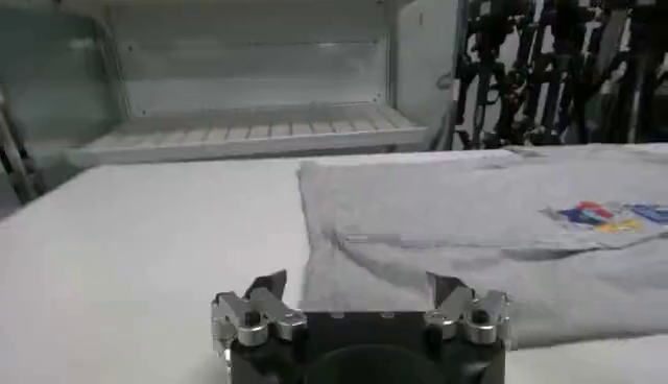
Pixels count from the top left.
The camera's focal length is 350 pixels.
Operator: Which one is less deep in the scene, the surface at 515,245 or the surface at 158,123?
Options: the surface at 158,123 | the surface at 515,245
Robot: the surface at 515,245
Operator: between the surface at 383,242 and the surface at 186,124 which is further from camera
Options: the surface at 383,242 | the surface at 186,124
Robot: the surface at 186,124
Operator: I want to know how far the surface at 646,126 is from the camera.
Options: 45.5 inches | 21.8 inches
Robot: 45.5 inches
Operator: Find the distance between the surface at 235,85 and the camera.
Options: 26.0 inches | 82.3 inches | 46.2 inches | 146.4 inches
Robot: 46.2 inches
Operator: From this vantage point, how far off is the surface at 510,30?
Options: 37.8 inches | 79.4 inches | 166.8 inches | 350.2 inches
Robot: 37.8 inches
